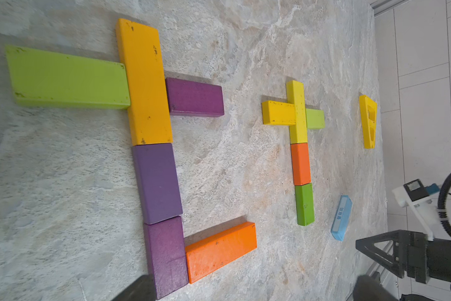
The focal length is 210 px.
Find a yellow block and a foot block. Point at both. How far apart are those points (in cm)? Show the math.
Yellow block: at (138, 38), depth ≈ 16.4 cm
Foot block: at (152, 157), depth ≈ 16.9 cm
Offset in the image plane ≈ 8.7 cm
Depth offset = 16.9 - 16.4 = 0.5 cm
Total distance = √(offset in the image plane² + depth offset²) = √(8.7² + 0.5²) = 8.7 cm
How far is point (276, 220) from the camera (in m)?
0.294
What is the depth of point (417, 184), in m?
0.363
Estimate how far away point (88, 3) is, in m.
0.154
